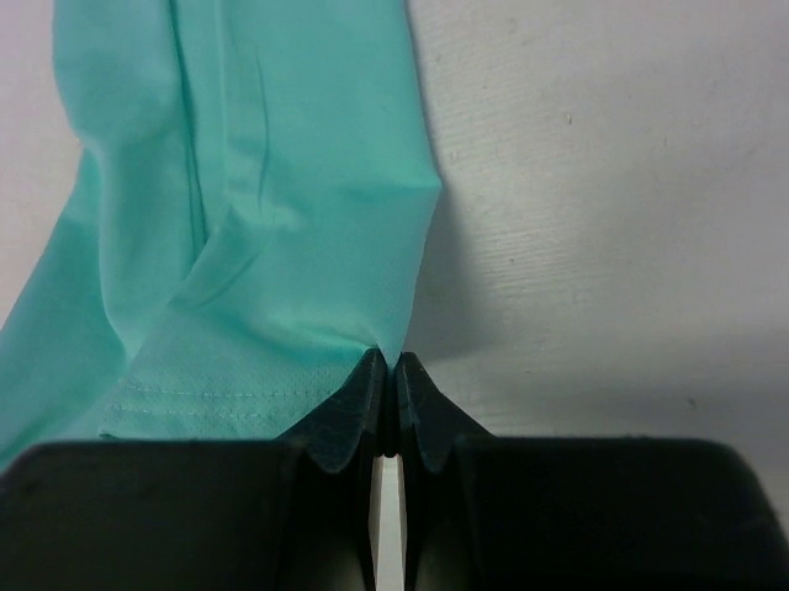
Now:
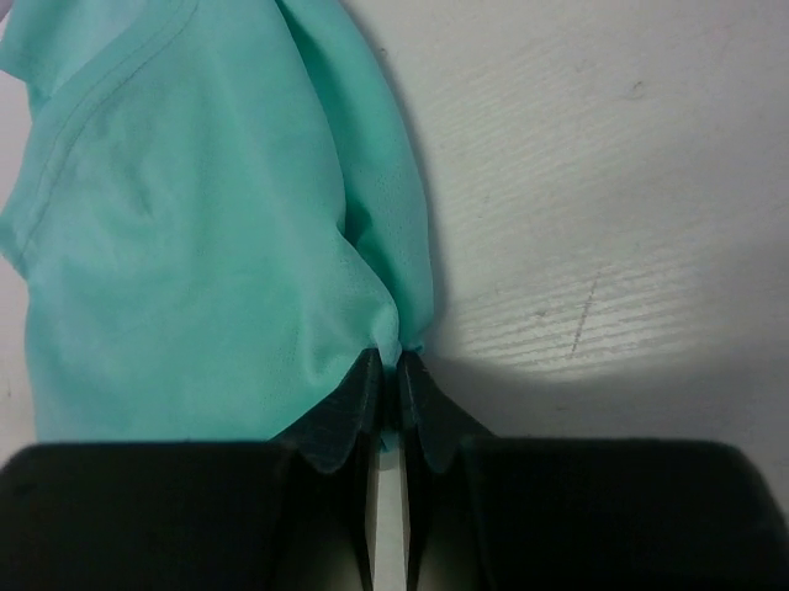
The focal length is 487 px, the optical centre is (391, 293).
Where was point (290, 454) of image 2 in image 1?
on the gripper
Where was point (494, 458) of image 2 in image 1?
on the gripper
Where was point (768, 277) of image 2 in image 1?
out of view
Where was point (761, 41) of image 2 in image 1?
out of view
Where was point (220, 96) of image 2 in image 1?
out of view
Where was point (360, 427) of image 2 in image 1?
on the gripper
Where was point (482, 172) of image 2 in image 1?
out of view
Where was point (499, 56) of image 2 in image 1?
out of view
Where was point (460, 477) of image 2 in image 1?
on the gripper
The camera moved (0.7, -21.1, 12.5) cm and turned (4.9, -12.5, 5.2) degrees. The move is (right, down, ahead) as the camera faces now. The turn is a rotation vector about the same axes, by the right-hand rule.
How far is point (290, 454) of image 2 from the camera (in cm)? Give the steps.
In image 1: it moves with the camera, so can't triangulate
Depth by eye ≈ 3.9 cm
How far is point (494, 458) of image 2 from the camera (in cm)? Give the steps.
In image 1: it moves with the camera, so can't triangulate
Depth by eye ≈ 3.2 cm
